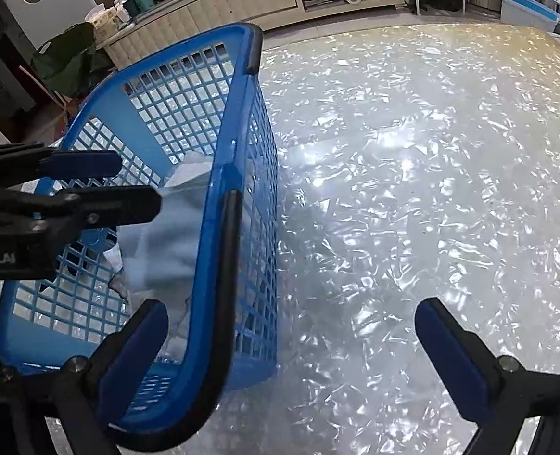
### Is the surface at (329, 443) or is the surface at (312, 287) the farther one from the camera? Reply in plain English.
Looking at the surface at (329, 443) and the surface at (312, 287), the one further back is the surface at (312, 287).

### Looking at this photo, what's the depth of the surface at (386, 186)? Round it. Reply in plain English.
In this image, the depth of the surface at (386, 186) is roughly 0.24 meters.

### How far off is the surface at (130, 171) from whoever took this picture? Round it. Reply in plain English.
Along the camera's viewing axis, the surface at (130, 171) is 0.27 meters out.

### Work out how far the surface at (464, 130) is from the camera's viewpoint. Round it. Reply in plain English.
The surface at (464, 130) lies at roughly 0.24 meters from the camera.

### Of the surface at (298, 184) and the surface at (476, 251), which is a longer way from the camera? Reply in plain English.
From the camera's viewpoint, the farther of the surface at (298, 184) and the surface at (476, 251) is the surface at (298, 184).

### Distance of the surface at (130, 171) relative to the surface at (476, 251)? Round it. Reply in plain English.
Taking depth into account, the surface at (476, 251) and the surface at (130, 171) are 0.32 meters apart.

### What's the spatial distance between the surface at (298, 184) and the surface at (329, 443)? Round it. Reply in plain English.
The segment joining the surface at (298, 184) and the surface at (329, 443) has a length of 0.21 meters.

